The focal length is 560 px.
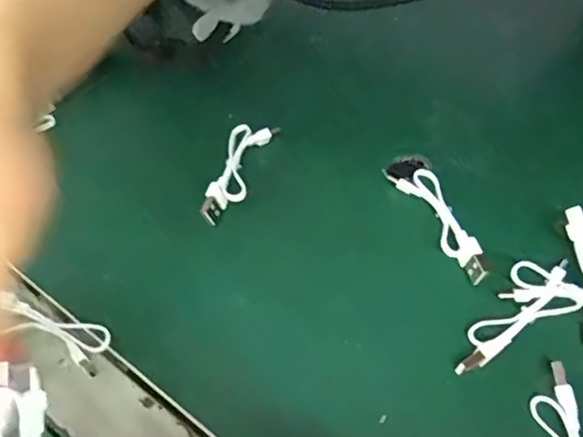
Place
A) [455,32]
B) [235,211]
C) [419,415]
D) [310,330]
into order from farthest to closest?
[455,32]
[235,211]
[310,330]
[419,415]

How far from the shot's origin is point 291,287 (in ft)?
1.028

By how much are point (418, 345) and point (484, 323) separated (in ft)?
0.113

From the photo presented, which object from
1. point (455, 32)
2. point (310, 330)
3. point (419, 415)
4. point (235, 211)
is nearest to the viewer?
point (419, 415)

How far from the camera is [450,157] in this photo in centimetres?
33.8

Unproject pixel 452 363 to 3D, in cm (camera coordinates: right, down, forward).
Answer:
(7.9, 7.1, 27.6)

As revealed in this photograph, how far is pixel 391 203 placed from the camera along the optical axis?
33.2 cm

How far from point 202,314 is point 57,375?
81 millimetres

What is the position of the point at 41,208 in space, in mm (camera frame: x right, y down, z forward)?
(-89, -3, 199)

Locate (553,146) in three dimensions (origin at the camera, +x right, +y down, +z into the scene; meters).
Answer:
(0.166, -0.045, 0.355)

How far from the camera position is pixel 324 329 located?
11.77 inches

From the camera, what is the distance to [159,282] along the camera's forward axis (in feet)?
1.025

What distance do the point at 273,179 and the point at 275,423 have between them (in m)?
0.144

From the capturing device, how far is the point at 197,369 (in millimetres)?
285

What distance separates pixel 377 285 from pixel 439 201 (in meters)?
0.058

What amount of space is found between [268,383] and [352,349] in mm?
47

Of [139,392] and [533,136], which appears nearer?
[139,392]

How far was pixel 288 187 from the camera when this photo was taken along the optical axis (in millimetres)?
344

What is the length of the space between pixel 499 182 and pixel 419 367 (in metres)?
0.124

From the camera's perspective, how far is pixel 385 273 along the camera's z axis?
1.021ft

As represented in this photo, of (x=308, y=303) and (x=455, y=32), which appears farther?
(x=455, y=32)

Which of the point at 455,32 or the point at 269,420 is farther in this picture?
the point at 455,32

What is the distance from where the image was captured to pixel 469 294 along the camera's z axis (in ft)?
0.964
